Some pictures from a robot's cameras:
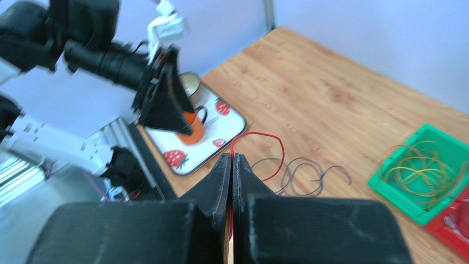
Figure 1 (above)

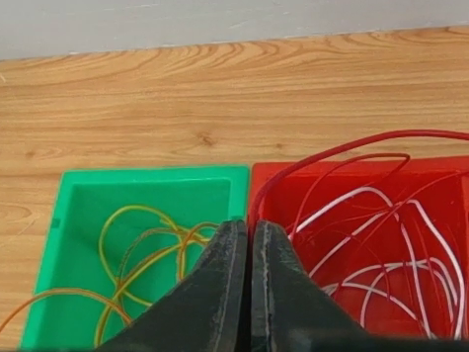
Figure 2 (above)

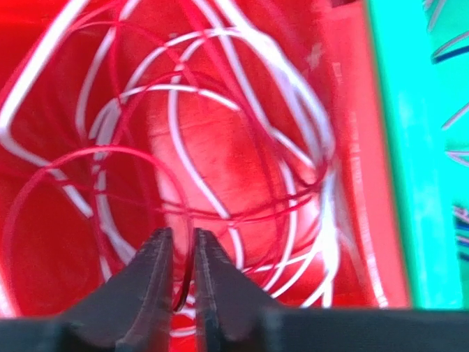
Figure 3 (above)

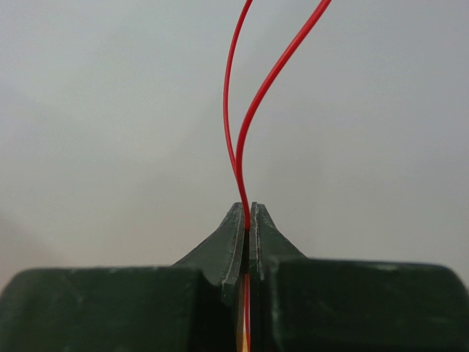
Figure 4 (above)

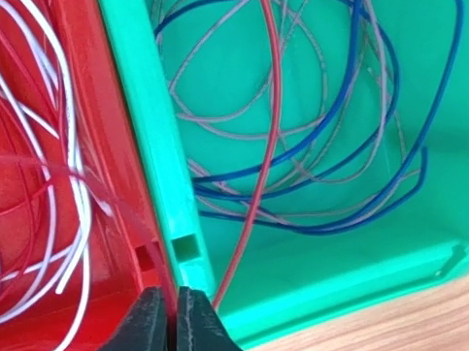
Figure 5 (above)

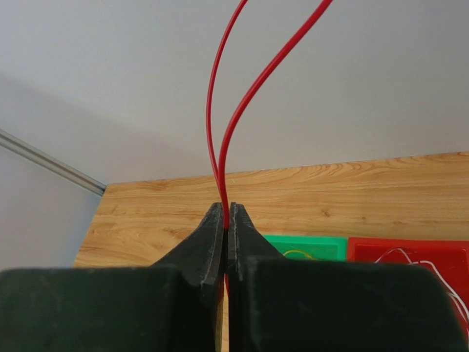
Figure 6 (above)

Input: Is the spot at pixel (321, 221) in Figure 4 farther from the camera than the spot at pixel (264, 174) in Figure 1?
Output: no
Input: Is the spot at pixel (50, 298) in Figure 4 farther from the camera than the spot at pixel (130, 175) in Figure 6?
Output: no
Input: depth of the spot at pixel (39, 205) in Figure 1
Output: about 73.8cm
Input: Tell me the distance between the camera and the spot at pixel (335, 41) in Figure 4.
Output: about 33.4cm
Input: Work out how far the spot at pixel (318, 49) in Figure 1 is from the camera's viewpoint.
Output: about 85.3cm
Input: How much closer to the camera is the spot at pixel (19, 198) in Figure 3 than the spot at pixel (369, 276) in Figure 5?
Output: 8.3cm
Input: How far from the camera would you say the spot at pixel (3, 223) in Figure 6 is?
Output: about 78.5cm
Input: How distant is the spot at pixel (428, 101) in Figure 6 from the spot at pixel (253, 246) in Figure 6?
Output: about 35.4cm
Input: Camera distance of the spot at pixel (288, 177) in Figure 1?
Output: about 60.4cm
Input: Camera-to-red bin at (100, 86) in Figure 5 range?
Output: about 15.9cm
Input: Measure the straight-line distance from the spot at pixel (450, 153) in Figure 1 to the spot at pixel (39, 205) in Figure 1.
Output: about 111.7cm
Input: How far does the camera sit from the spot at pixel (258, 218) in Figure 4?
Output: about 11.9cm
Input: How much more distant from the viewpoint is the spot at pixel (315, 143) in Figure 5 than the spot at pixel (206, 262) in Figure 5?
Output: about 8.9cm
